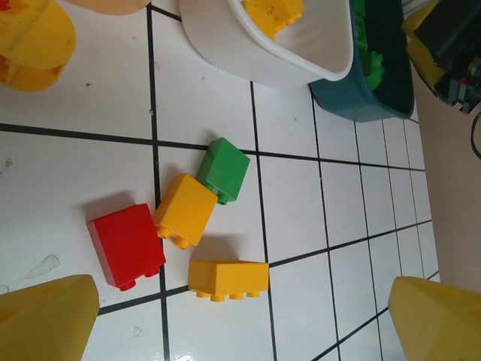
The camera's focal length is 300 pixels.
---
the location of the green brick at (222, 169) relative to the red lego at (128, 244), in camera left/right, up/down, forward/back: 5.0 centimeters right, 4.4 centimeters up and 5.3 centimeters forward
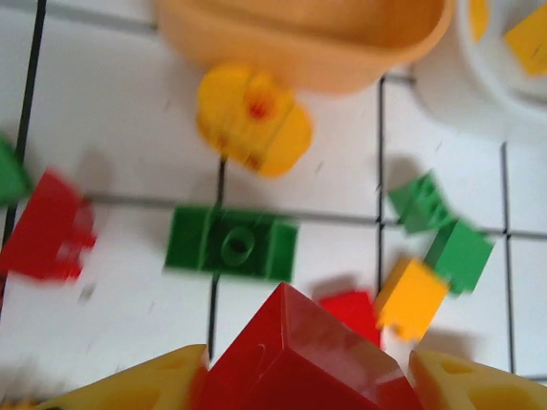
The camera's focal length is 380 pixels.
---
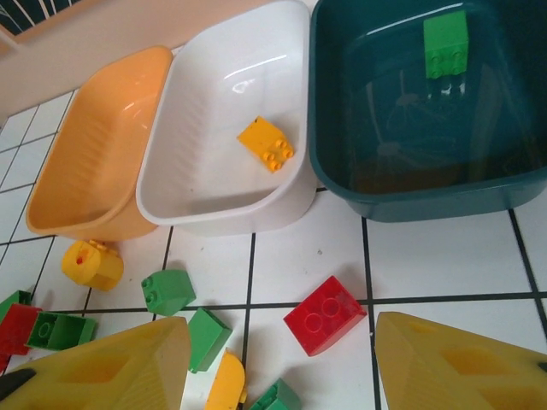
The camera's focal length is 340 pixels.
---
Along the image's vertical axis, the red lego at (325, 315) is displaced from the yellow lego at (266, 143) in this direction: down.
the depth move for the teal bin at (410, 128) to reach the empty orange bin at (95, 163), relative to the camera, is farther
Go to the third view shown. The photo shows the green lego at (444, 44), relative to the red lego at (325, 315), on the right.
